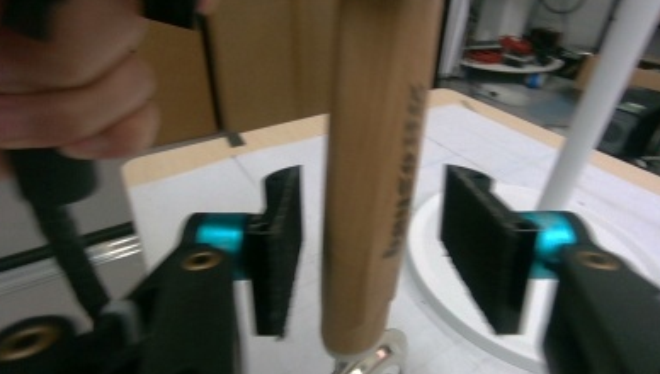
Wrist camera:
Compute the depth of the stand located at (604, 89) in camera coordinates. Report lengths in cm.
Roughly 22.5 centimetres from the viewpoint.
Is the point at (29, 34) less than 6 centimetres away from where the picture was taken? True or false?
False
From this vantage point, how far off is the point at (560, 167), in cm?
Estimated at 26.1 centimetres.
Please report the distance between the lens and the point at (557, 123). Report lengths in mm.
It's 2192 millimetres away.
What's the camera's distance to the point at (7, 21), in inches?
I'd estimate 4.2 inches.
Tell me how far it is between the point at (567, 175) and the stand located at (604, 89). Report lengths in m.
Close to 0.063 metres.
